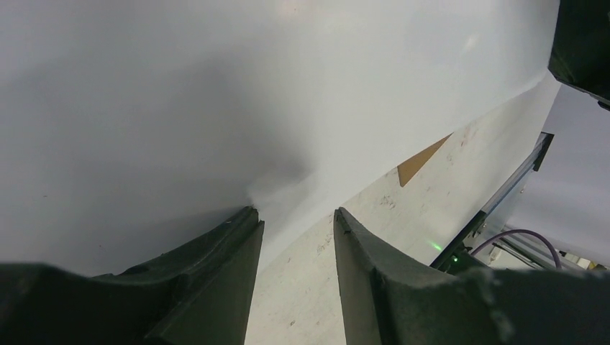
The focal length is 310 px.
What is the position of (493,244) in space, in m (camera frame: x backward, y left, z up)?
(-0.728, -0.450, -0.161)

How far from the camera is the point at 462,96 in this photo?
0.234 metres

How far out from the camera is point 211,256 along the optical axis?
8.5 centimetres

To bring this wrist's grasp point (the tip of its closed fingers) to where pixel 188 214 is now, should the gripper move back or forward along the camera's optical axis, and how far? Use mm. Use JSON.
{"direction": "back", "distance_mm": 26}

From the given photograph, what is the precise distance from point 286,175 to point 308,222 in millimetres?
44

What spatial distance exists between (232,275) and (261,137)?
2.20 inches

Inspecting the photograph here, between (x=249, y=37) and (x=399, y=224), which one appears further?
(x=399, y=224)

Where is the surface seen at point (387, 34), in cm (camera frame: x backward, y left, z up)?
(-14.8, -4.0, 6.8)

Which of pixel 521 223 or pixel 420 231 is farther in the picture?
pixel 521 223

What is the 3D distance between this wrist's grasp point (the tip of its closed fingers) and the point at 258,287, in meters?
0.063

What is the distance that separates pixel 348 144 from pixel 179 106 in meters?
0.096

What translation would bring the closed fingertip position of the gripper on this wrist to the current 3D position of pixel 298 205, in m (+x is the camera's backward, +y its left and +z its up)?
(-0.020, -0.003, 0.001)

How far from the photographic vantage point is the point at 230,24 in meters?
0.098

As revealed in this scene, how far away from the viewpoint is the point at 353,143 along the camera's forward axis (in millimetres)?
174

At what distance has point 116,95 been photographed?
0.087 meters

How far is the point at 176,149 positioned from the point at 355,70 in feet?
0.291

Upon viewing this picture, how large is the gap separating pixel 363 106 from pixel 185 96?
9.4cm

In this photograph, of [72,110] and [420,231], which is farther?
[420,231]

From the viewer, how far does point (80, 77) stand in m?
0.079

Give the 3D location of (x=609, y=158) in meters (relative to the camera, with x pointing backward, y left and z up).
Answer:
(-0.501, -0.499, 0.029)

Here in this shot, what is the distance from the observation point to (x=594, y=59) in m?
0.198

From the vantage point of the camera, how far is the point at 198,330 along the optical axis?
0.238 feet

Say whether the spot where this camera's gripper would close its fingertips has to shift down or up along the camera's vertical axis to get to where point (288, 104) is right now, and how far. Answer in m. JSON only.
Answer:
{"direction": "up", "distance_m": 0.047}

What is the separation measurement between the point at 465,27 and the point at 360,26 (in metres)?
0.095

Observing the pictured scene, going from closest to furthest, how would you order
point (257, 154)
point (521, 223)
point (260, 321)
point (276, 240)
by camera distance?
1. point (257, 154)
2. point (276, 240)
3. point (260, 321)
4. point (521, 223)

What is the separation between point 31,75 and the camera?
0.073m

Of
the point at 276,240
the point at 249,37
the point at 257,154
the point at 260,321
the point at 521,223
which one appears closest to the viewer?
the point at 249,37
